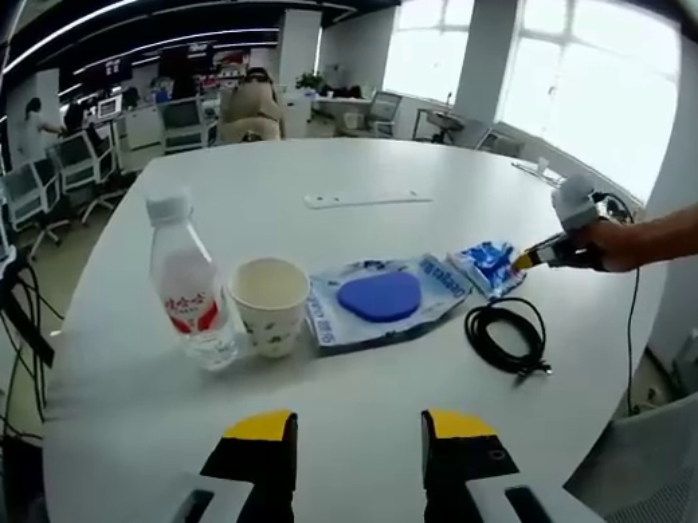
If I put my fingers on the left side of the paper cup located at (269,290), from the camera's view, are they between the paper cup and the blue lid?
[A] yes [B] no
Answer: B
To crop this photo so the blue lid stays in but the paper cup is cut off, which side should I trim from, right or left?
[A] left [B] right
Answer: A
